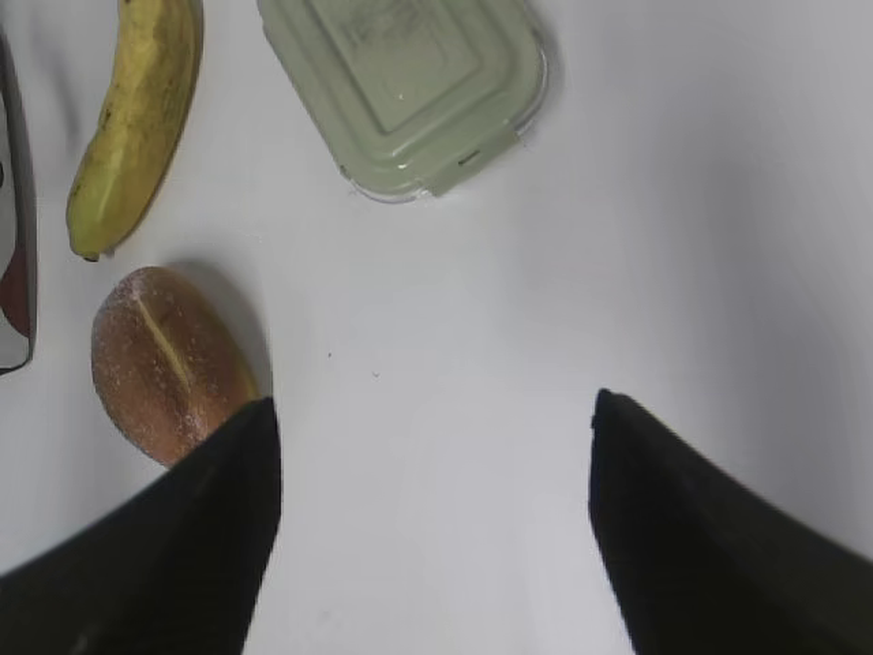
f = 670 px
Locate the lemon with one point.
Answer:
I can't answer that: there isn't a lemon in the photo.
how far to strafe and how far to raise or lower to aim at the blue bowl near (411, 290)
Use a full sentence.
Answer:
I can't find the blue bowl in this picture.
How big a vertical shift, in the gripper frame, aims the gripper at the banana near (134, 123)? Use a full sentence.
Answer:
To bring the jaws onto the banana near (134, 123) vertically in the wrist view, the gripper should travel 1.0 cm up.
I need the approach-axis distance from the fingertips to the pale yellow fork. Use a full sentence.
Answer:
I'd need a view that shows the pale yellow fork, and this one doesn't.
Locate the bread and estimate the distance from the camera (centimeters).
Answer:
(164, 362), 32.9 cm
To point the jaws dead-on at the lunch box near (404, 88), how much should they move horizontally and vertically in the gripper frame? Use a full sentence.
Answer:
Aligning the claw with the lunch box near (404, 88) in the end effector's frame takes 0.9 cm left and 3.7 cm up.
